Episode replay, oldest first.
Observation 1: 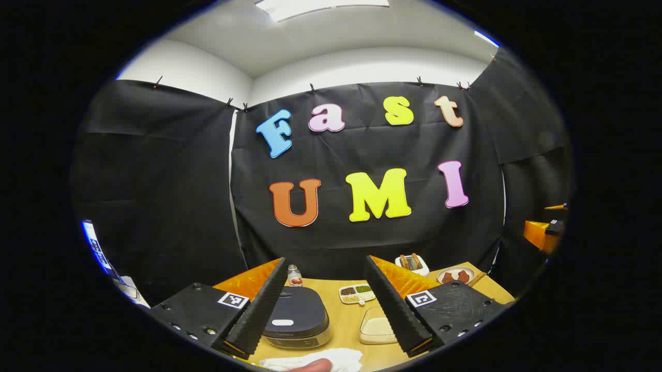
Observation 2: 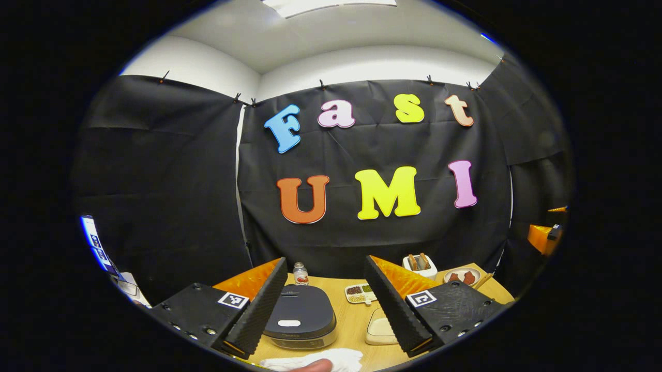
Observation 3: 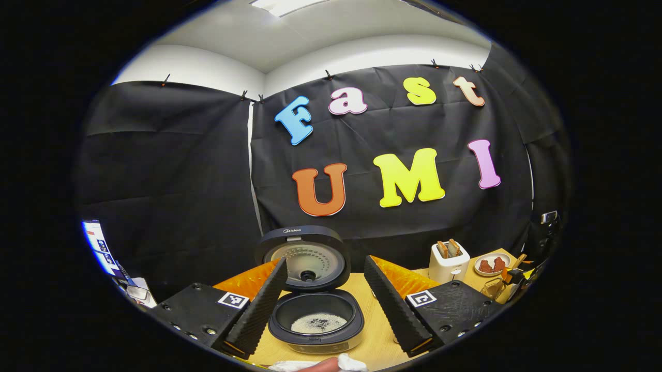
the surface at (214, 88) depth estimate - 75.9 cm
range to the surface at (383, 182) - 76.7 cm
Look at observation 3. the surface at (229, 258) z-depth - 72.7 cm
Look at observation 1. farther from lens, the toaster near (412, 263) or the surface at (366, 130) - the surface at (366, 130)
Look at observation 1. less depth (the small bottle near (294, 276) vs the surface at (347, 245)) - the small bottle near (294, 276)
